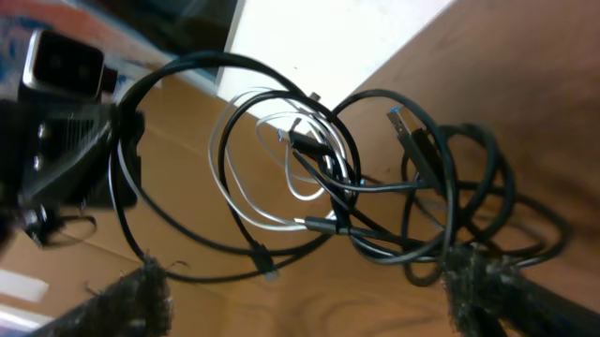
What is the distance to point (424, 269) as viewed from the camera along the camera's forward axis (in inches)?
11.86

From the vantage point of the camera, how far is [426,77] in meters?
0.48

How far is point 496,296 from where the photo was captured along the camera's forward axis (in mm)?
68

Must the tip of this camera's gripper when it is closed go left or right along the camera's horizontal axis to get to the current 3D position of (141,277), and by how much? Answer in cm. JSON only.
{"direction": "left", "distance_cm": 4.2}

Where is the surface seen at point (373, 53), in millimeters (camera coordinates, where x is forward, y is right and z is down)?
(704, 177, -263)

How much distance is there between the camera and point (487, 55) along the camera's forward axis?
36.5 cm

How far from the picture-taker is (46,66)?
216 mm

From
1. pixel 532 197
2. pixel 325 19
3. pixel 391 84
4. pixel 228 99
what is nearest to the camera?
pixel 532 197

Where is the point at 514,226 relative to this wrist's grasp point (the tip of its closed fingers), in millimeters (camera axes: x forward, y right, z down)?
(143, 171, 12)

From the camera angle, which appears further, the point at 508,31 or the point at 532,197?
the point at 508,31

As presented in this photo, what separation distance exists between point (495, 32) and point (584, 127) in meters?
0.20

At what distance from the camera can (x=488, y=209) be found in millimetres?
267

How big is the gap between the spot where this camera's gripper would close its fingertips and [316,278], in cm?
43.2

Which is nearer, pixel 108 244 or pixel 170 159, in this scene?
pixel 108 244

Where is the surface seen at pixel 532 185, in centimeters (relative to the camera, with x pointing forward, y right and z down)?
(23.9, 18.7, 1.5)

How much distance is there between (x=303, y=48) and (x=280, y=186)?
0.47 meters

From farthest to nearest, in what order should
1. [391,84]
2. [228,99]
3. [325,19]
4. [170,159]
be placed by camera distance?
1. [228,99]
2. [170,159]
3. [325,19]
4. [391,84]

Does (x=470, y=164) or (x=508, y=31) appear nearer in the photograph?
(x=470, y=164)

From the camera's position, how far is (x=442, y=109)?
0.40 meters

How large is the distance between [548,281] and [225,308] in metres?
0.91

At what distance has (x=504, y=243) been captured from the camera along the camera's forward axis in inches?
9.40

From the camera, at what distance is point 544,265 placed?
20.6 cm

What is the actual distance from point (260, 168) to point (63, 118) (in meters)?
0.90

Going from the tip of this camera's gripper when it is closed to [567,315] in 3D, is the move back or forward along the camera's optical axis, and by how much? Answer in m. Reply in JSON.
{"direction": "back", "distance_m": 0.040}

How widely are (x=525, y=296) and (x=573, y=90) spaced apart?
0.890ft

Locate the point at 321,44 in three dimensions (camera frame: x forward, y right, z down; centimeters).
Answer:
(73.8, 5.8, -29.9)

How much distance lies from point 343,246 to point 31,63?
16.17 inches
